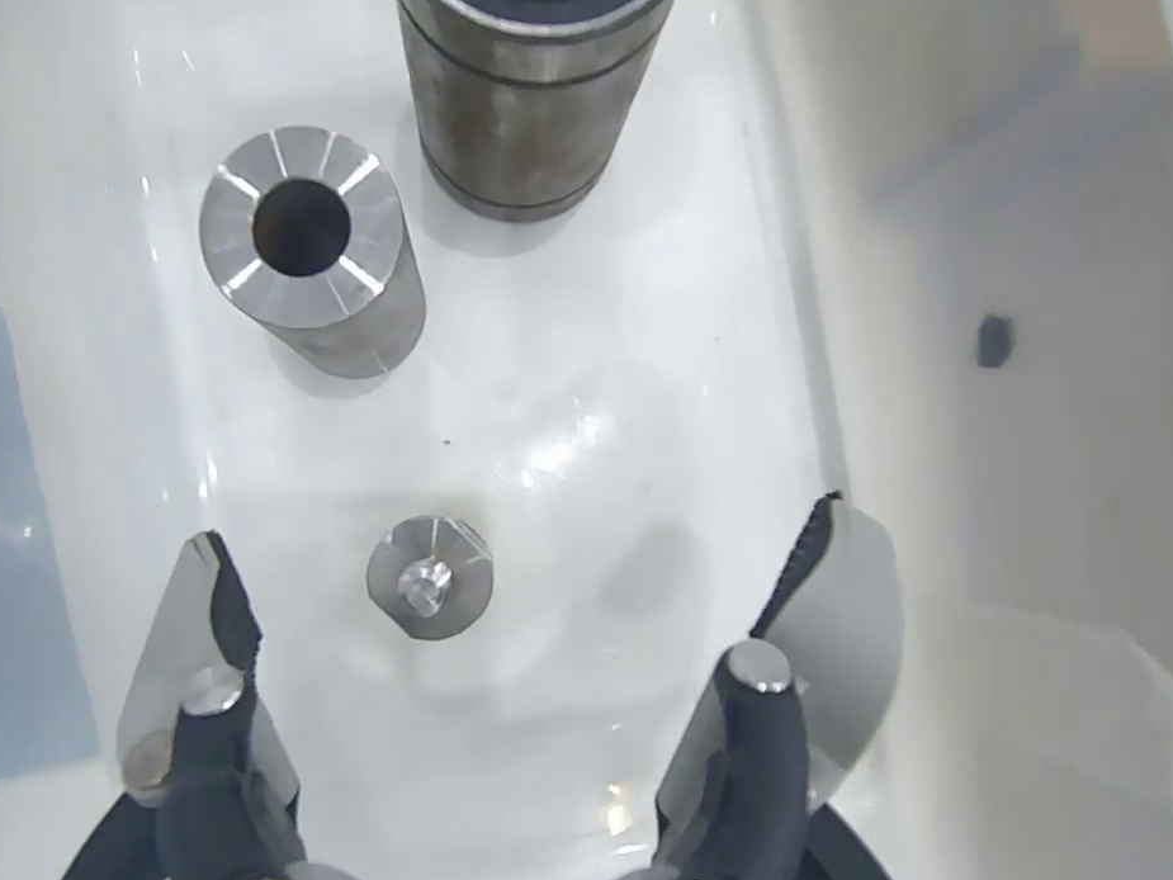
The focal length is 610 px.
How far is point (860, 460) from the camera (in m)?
0.157
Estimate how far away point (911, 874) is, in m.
0.168
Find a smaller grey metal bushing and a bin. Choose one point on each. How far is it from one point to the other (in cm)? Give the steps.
Smaller grey metal bushing: at (303, 228), depth: about 11.5 cm
Bin: at (922, 107), depth: about 11.2 cm
Offset across the image: about 12.5 cm
Depth offset = 11.5 - 11.2 = 0.3 cm
Distance = sqrt(offset across the image^2 + depth offset^2) = sqrt(12.5^2 + 0.3^2) = 12.5 cm
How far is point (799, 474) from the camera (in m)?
0.164
